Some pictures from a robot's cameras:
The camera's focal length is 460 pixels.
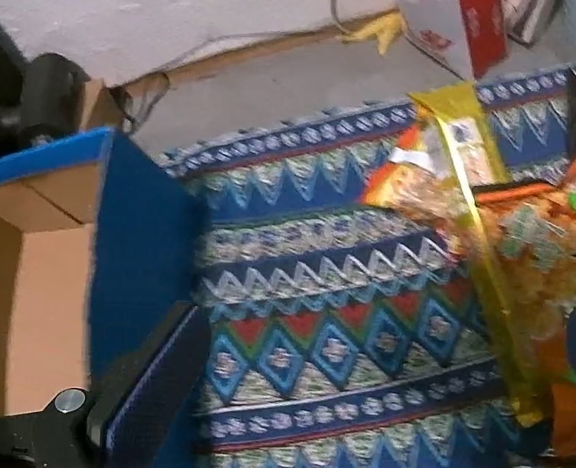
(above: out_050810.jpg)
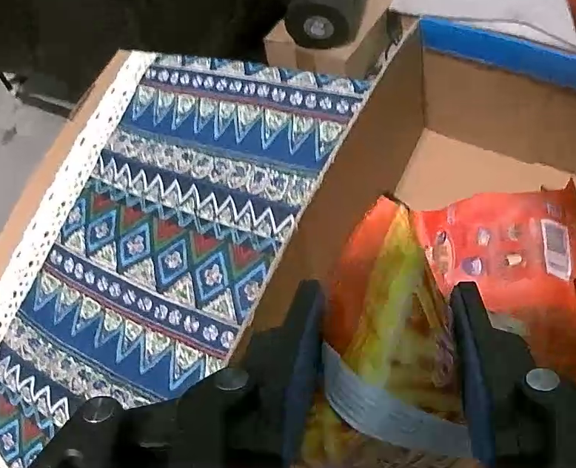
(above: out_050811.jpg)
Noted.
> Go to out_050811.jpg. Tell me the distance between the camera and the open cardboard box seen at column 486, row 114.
Its depth is about 28.4 centimeters.
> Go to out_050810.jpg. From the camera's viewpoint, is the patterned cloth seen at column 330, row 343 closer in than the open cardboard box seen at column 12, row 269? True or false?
True
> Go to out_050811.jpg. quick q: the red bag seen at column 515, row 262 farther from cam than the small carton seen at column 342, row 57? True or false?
False
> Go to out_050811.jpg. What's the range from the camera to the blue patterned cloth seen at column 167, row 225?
Looks like 36.1 centimeters.
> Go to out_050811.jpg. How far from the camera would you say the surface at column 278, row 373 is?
Roughly 8.6 centimeters.
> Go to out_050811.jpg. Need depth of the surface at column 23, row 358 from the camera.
About 31.1 centimeters from the camera.
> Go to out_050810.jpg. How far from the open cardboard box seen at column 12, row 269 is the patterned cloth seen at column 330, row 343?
Just about 32.0 centimeters.
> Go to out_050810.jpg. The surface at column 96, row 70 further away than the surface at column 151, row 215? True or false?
True
